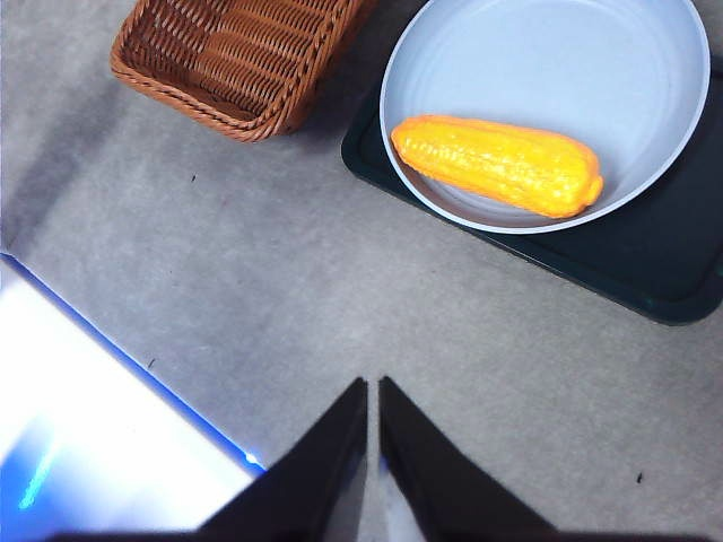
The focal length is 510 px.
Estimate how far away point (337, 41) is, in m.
0.351
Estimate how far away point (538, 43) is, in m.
0.354
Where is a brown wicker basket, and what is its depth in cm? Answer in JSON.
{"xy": [227, 68], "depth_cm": 43.9}
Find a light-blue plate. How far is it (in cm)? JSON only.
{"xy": [588, 68], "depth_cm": 33.8}
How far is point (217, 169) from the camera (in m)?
0.436
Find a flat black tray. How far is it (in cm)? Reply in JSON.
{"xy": [667, 260], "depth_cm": 29.7}
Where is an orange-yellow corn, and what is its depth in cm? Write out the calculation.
Pixel: (497, 166)
Opposite edges: (398, 126), (601, 191)
Apparent size = sqrt((601 - 398)^2 + (191 - 126)^2) = 213 px
Physical size: about 13.3 cm
Depth = focal length * physical size / apparent size = 510 * 13.3 / 213 = 31.8 cm
